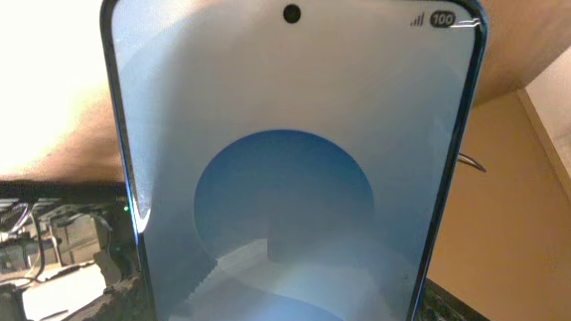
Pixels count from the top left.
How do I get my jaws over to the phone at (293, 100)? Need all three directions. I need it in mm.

right 2 mm, then up 57 mm, then back 2 mm

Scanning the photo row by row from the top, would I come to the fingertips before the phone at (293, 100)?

no

